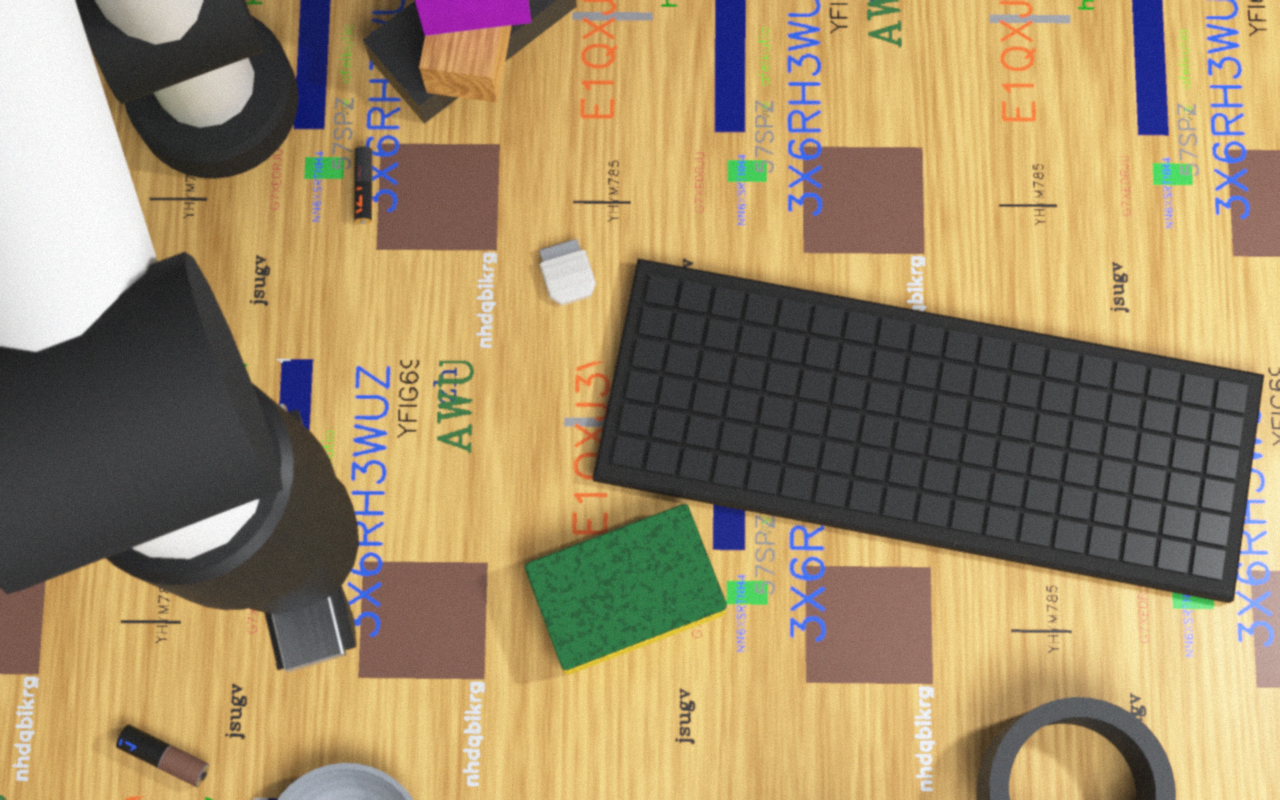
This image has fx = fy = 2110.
Let me know the depth of the keyboard near [932, 430]. Answer in a sentence.
Answer: The depth is 117.3 cm.
Let me know the depth of the spot at [842, 493]. Answer in a sentence.
Answer: The depth is 116.5 cm.
Let me know the depth of the sponge near [626, 589]. Answer in a sentence.
Answer: The depth is 114.2 cm.
Let me know the depth of the battery near [363, 184]. Answer in a sentence.
Answer: The depth is 121.6 cm.
Let me know the depth of the plug near [567, 273]. Answer in a sentence.
Answer: The depth is 120.5 cm.
Let me know the depth of the spot at [1023, 382]. Answer in a sentence.
Answer: The depth is 117.8 cm.
